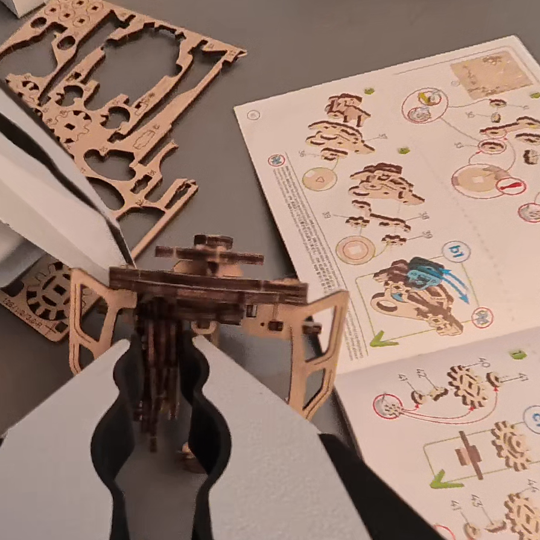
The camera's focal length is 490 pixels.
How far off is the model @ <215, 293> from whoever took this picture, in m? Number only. 0.134
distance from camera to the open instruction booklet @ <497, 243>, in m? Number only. 0.217
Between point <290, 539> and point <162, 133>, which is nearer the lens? point <290, 539>
